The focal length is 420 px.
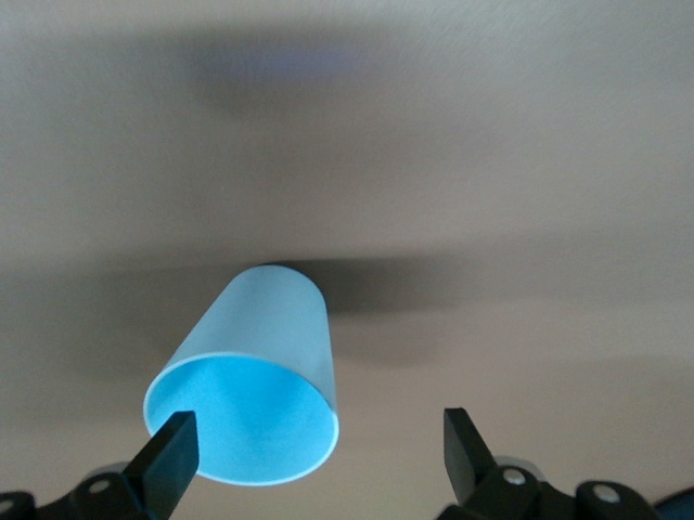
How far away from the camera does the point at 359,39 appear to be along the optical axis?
0.562 ft

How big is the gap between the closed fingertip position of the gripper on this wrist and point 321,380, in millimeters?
15

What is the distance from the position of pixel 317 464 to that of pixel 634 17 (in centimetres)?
22.1

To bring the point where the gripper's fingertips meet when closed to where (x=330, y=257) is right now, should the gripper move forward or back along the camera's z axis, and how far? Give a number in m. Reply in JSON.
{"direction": "forward", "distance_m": 0.057}

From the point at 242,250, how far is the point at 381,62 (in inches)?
4.47

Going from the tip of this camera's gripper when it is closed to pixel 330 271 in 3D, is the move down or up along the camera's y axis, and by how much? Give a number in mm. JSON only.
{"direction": "up", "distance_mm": 55}

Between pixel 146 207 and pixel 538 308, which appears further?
pixel 538 308

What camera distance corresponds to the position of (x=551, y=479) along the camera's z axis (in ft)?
1.003

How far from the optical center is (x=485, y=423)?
27.8 centimetres

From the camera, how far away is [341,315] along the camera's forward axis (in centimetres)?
23.8

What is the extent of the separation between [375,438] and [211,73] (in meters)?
0.242

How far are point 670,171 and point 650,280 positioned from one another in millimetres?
60

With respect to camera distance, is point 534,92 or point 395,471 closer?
point 534,92

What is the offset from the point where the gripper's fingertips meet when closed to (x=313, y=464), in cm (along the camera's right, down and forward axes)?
(-0.4, 2.5, 1.0)

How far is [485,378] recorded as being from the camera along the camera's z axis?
0.259m

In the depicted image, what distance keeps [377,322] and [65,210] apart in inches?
6.84

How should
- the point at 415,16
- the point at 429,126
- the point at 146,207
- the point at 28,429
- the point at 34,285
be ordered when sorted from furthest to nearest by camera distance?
1. the point at 28,429
2. the point at 34,285
3. the point at 146,207
4. the point at 429,126
5. the point at 415,16

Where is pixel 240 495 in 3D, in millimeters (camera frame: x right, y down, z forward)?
(-85, 182, 323)

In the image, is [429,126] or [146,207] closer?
[429,126]

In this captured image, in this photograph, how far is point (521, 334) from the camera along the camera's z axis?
9.52 inches

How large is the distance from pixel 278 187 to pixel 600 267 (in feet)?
0.564

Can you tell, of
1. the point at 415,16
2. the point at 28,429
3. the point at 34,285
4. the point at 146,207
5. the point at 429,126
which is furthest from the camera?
the point at 28,429

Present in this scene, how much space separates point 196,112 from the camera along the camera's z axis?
18.6cm

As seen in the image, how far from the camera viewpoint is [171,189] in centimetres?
20.4

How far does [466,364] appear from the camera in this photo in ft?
0.832

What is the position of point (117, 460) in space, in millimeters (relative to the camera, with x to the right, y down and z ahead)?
(-171, 147, 306)

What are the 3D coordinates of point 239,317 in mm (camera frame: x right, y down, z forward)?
(-45, 23, 171)
